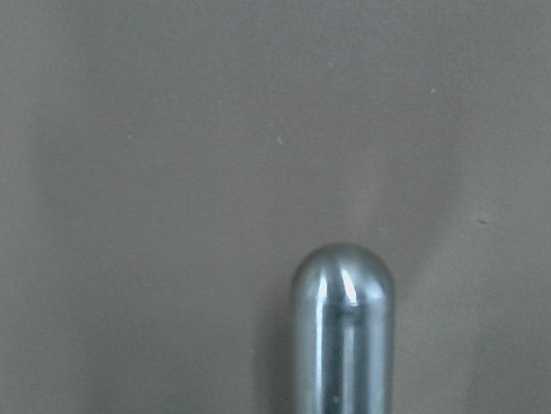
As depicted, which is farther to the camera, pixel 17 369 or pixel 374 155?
pixel 17 369

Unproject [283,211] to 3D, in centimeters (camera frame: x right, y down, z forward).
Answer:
(0.3, 0.2, 17.8)

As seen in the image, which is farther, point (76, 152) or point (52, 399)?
point (52, 399)

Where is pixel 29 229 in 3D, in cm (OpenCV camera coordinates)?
(-8.5, 0.8, 18.4)

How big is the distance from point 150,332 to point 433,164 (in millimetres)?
116

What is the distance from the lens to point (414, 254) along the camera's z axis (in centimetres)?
18.0

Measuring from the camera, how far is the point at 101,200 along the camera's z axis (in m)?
0.180

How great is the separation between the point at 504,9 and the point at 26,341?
19.9 centimetres

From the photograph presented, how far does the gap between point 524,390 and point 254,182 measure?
0.126 metres

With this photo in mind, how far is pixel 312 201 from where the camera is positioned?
0.580ft

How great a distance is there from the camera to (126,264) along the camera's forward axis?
0.185 metres

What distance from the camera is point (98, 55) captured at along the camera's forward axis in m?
0.169

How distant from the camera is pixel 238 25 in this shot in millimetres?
164

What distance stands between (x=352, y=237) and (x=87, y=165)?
93 millimetres

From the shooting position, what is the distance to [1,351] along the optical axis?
19.5 centimetres

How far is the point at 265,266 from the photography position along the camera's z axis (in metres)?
0.183

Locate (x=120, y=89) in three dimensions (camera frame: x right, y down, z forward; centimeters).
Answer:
(-5.1, -3.8, 17.1)

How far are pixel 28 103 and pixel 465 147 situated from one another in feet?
0.475

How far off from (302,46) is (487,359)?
12.8 centimetres

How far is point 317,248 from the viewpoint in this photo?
0.181m
